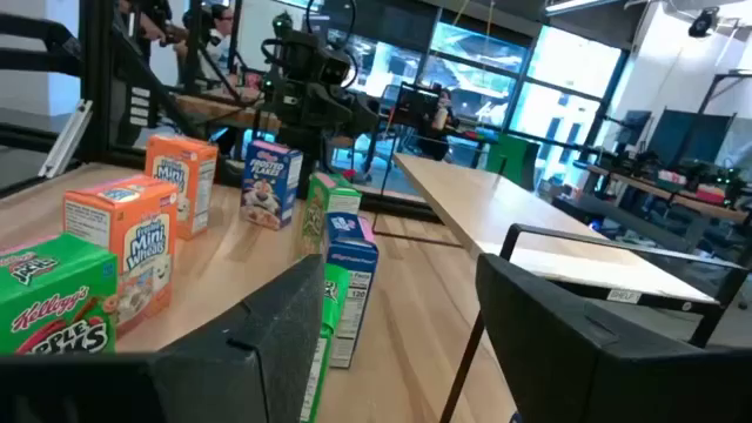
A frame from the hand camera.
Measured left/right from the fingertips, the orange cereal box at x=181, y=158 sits 24.8 cm to the left.
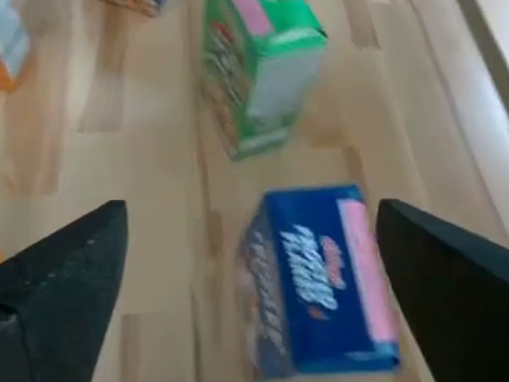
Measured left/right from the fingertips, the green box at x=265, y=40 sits 1.1 cm to the right.
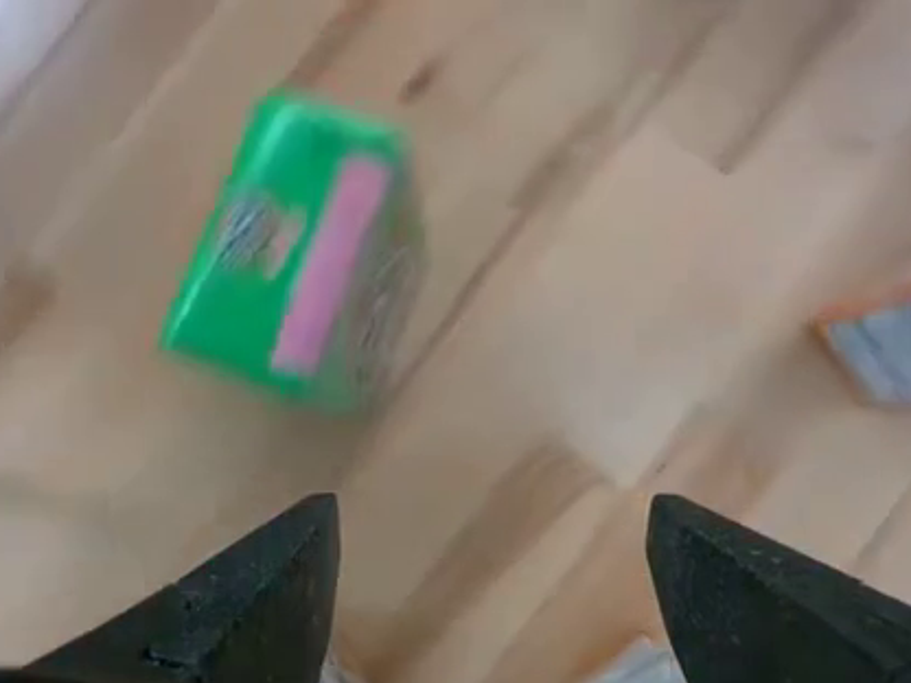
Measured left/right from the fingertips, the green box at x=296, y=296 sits 4.3 cm to the left.
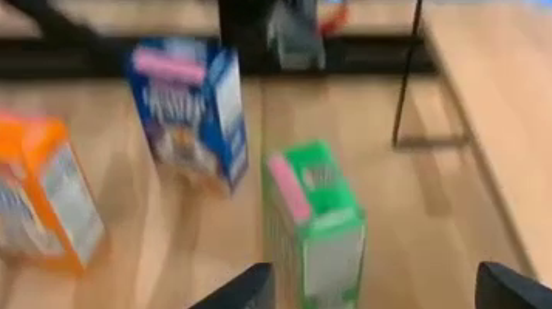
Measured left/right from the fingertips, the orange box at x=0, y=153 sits 21.3 cm to the left.
